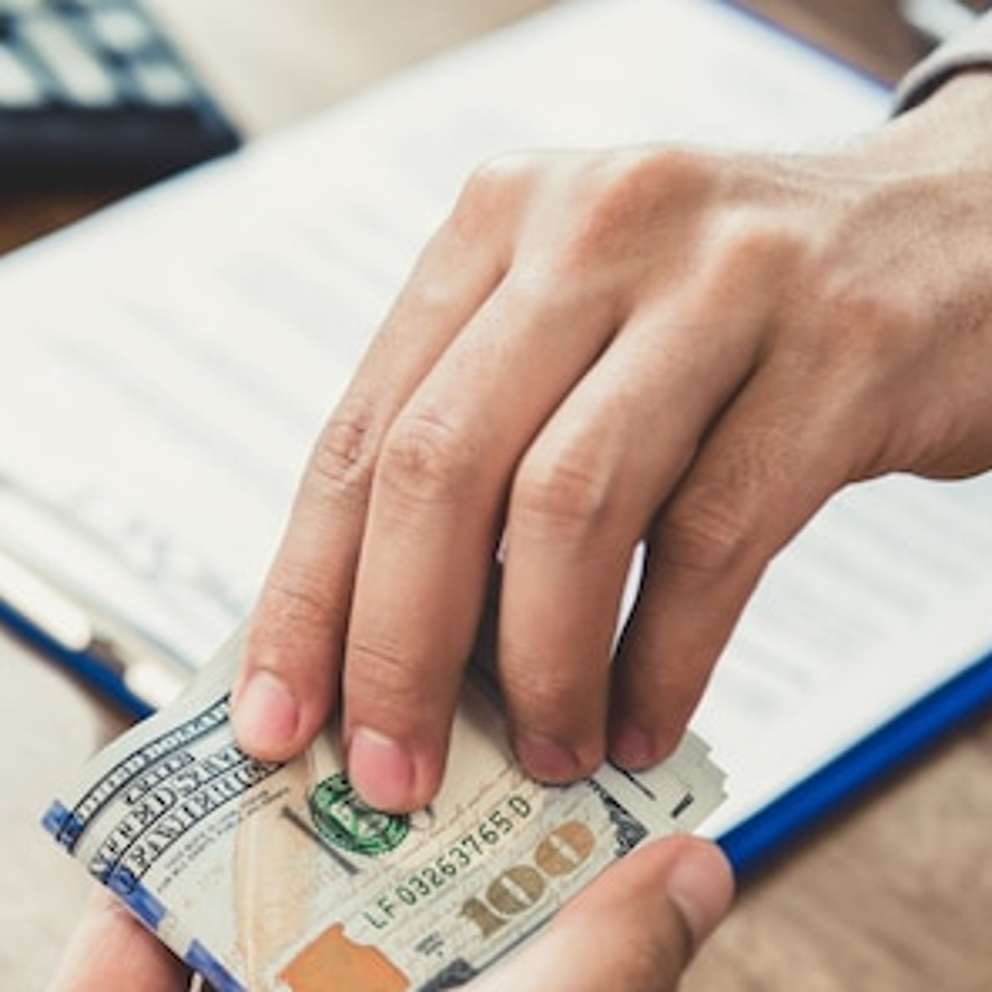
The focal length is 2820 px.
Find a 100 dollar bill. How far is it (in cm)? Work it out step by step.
Position in the image: (353, 862)
Opposite edges: (78, 856), (722, 795)
Size in pixels = √((722 - 78)² + (856 - 795)²) = 647 px
True size ≈ 9.0 cm
Distance from the camera = focal length × true size / size in pixels = 2820 × 9.0 / 647 = 39.2 cm
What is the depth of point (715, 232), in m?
0.39
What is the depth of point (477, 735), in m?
0.40
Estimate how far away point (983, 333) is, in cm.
41.0
